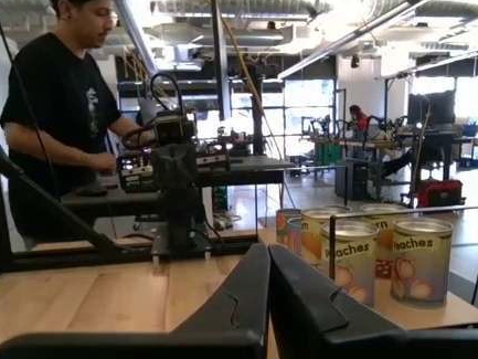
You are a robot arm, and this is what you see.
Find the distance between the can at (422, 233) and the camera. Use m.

0.425 m

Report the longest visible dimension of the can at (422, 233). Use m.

0.109 m

